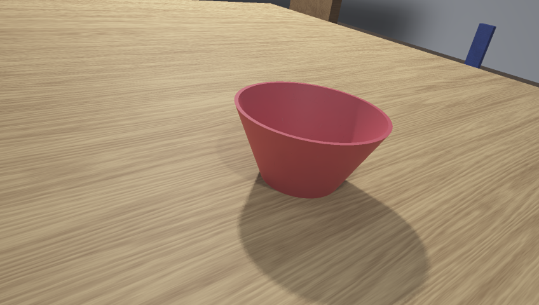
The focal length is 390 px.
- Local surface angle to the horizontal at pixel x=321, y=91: 65 deg
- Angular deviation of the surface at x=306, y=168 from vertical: 24 deg
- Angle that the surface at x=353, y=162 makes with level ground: 65 deg
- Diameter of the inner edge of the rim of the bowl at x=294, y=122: 0.102 metres
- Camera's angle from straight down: 62 deg
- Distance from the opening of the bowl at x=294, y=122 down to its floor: 0.049 metres
